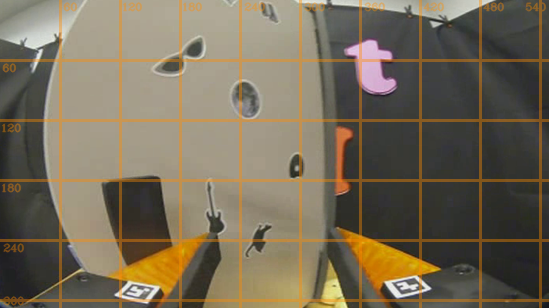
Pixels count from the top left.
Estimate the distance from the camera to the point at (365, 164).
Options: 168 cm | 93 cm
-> 93 cm
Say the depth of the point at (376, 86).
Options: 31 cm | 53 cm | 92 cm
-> 92 cm
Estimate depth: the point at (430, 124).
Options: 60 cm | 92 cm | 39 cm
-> 92 cm
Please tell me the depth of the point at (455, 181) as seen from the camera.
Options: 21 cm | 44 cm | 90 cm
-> 90 cm
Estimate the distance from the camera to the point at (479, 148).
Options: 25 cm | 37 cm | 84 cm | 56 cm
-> 84 cm
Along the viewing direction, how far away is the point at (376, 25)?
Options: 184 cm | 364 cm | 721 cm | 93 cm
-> 93 cm
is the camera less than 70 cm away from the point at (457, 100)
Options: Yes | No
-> No
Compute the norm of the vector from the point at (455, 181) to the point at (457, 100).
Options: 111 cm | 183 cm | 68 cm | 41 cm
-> 41 cm
